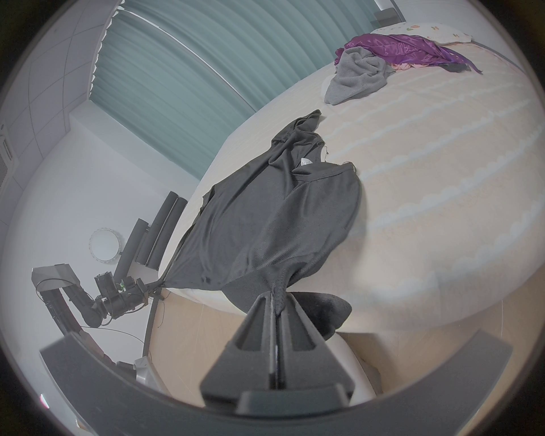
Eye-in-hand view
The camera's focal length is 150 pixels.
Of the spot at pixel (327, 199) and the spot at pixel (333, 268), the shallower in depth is the spot at pixel (333, 268).
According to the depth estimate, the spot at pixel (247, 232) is 275 mm from the camera.
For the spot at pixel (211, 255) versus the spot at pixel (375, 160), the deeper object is the spot at pixel (211, 255).
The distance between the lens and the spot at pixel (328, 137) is 279 mm.
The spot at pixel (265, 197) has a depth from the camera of 304 mm.
